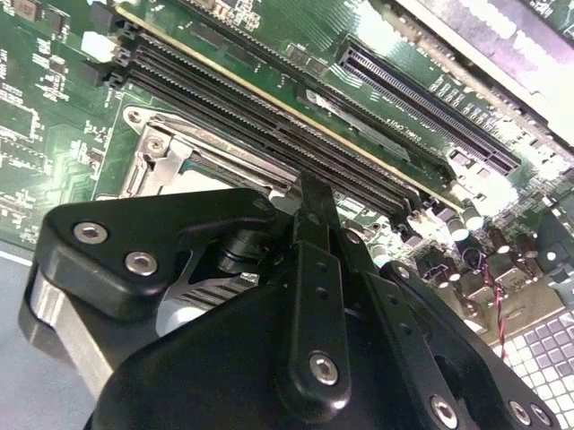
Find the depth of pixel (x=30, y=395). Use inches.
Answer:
approx. 6.7 inches
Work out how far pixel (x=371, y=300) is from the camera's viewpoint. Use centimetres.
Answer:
approx. 9.0 centimetres
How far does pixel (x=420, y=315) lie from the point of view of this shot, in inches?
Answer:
approx. 4.1 inches
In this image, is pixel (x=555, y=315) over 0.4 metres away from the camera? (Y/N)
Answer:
N
